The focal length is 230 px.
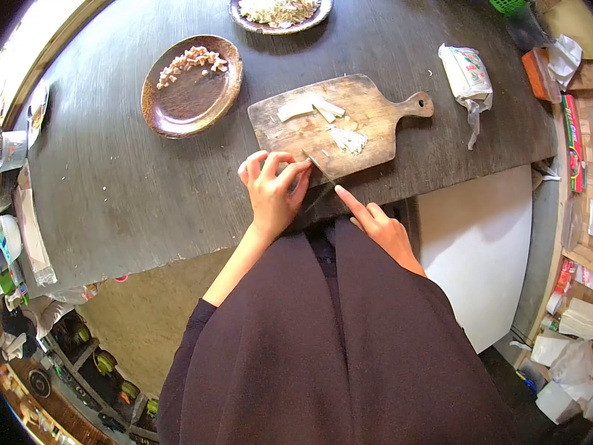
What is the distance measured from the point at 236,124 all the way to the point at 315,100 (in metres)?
0.135

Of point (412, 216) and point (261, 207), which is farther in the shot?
point (412, 216)

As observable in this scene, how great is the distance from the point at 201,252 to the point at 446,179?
490 millimetres

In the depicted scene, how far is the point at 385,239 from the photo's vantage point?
0.303 metres

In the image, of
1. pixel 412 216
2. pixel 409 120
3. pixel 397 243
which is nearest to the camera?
pixel 397 243

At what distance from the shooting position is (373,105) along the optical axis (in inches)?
12.88

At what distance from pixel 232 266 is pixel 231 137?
0.212 metres

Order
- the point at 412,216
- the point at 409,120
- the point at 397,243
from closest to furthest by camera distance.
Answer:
the point at 397,243
the point at 409,120
the point at 412,216

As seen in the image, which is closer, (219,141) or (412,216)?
(219,141)

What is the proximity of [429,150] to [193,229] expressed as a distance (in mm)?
462

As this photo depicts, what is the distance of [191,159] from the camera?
360mm

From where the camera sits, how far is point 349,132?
0.340m

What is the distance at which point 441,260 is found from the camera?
50.8 cm

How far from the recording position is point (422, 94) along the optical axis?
32.1 centimetres

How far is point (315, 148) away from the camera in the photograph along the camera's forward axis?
0.346 meters

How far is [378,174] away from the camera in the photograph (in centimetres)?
37.1

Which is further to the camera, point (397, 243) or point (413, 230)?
point (413, 230)

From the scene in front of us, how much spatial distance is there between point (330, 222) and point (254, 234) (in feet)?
0.407

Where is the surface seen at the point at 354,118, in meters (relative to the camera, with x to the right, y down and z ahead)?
(0.092, -0.168, 0.334)

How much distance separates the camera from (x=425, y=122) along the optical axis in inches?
13.70

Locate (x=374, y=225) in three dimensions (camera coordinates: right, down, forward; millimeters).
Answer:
(110, 4, 311)

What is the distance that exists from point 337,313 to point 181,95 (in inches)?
16.03

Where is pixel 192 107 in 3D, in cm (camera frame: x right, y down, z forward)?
(-18.1, -19.5, 33.0)
